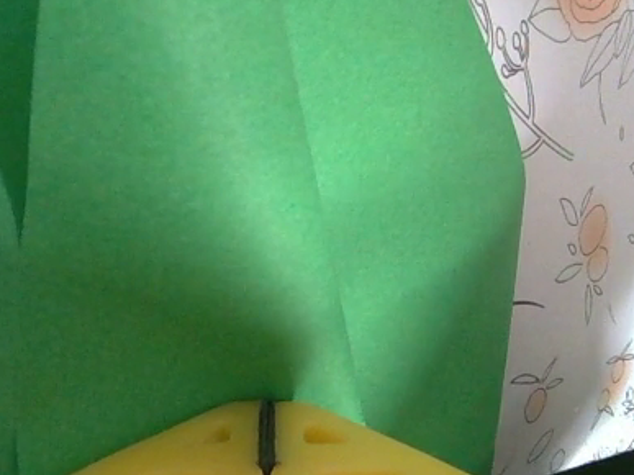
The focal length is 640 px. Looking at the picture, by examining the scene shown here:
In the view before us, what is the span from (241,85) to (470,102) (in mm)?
53

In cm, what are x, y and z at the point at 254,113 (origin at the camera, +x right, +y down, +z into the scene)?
(-0.8, -1.5, 7.8)

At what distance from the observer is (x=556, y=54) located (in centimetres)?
13.2

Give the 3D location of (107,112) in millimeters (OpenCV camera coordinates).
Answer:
(-23, -14, 67)

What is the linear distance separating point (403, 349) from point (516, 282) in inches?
1.46

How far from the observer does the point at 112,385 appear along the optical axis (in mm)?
76

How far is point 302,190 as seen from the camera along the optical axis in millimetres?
86

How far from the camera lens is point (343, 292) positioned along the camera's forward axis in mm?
100

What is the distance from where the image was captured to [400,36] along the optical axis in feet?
0.32

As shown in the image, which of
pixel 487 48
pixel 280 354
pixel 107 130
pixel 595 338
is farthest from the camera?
pixel 595 338

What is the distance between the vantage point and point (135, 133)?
0.07m

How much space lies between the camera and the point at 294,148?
84 mm

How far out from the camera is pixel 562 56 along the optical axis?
133 mm

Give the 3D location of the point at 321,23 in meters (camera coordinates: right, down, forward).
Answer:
(0.001, -0.030, 0.087)

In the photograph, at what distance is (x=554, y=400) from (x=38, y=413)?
12.5 cm

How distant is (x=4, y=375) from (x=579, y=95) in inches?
4.91

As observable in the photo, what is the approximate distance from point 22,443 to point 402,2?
0.263ft

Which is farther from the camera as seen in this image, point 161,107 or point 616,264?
point 616,264

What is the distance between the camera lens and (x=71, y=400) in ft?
0.24

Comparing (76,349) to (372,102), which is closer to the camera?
(76,349)

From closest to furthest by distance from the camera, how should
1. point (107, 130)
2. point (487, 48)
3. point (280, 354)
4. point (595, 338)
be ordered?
point (107, 130), point (280, 354), point (487, 48), point (595, 338)

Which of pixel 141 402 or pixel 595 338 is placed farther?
pixel 595 338

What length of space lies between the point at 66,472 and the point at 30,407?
1.0cm
